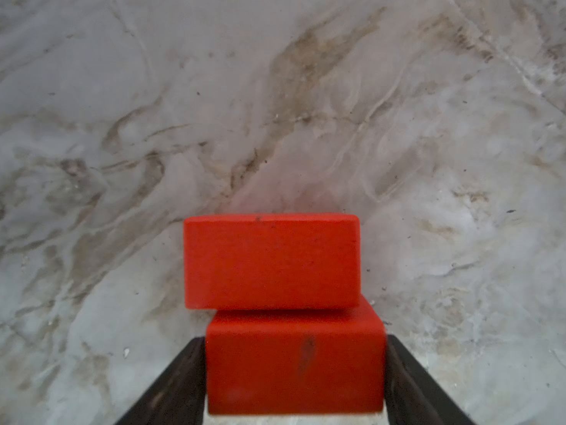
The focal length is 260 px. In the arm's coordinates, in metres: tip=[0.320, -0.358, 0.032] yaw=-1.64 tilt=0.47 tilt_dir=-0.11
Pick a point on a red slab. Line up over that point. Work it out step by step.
Red slab: pixel (261, 262)
Spot straight below the gripper: (294, 357)
Error right in the image ≈ -0.011 m
Error up in the image ≈ 0.033 m
Image right, in the arm's axes = (cos(yaw), sin(yaw)) = (cos(-1.64), sin(-1.64)) = (-0.069, -0.998)
Image up, in the arm's axes = (-sin(yaw), cos(yaw)) = (0.998, -0.069)
Move = error right × image right + error up × image up = -0.011 × (-0.069, -0.998) + 0.033 × (0.998, -0.069) = (0.034, 0.009) m
Goal = tip + move = (0.320, -0.358) + (0.034, 0.009) = (0.354, -0.349) m
Length of the move = √(0.034² + 0.009²) = 0.035 m
Lined up before moving (within 0.02 m)? 0.035 ≥ 0.02, so no
